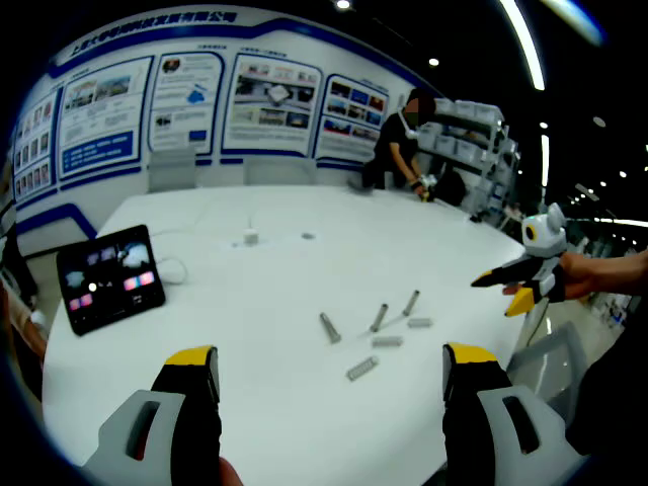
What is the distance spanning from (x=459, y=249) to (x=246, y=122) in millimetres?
2015

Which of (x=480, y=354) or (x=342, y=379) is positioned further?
(x=342, y=379)

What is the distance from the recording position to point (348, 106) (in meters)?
2.112

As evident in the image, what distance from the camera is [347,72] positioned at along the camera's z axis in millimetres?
1843

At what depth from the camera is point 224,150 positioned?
1735 millimetres

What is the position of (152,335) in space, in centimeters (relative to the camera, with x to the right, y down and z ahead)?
(-27.0, 13.5, 22.8)

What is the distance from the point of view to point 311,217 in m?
0.749

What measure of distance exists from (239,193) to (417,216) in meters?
0.887

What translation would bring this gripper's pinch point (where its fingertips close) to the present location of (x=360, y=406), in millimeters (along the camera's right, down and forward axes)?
(39, 145, 103)

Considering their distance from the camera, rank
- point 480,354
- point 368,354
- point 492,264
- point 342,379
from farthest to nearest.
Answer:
point 492,264, point 368,354, point 342,379, point 480,354

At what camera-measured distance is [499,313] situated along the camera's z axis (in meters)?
0.419

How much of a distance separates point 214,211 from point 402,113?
151.6 centimetres

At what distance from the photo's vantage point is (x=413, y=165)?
61.37 inches

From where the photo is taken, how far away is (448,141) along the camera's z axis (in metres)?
2.145

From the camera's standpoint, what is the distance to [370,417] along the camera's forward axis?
20.4 cm

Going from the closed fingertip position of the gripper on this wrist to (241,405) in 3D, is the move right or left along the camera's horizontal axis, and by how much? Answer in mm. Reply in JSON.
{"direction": "left", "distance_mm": 107}

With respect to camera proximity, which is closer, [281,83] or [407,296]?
[407,296]

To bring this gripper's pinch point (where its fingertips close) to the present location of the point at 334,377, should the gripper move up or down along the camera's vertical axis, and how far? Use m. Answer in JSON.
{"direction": "down", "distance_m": 0.118}

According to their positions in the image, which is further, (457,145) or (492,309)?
(457,145)

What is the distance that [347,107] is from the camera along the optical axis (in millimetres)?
2116

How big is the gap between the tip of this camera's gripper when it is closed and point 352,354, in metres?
0.209

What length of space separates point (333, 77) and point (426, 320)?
2483 mm

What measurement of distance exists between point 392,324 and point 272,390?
23.8cm

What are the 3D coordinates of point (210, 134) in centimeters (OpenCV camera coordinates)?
(-108.9, -105.6, 157.3)

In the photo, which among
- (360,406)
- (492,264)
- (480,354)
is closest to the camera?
(480,354)

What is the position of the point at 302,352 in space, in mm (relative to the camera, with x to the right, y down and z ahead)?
(-37, 152, 284)

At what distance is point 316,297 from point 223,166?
1948 mm
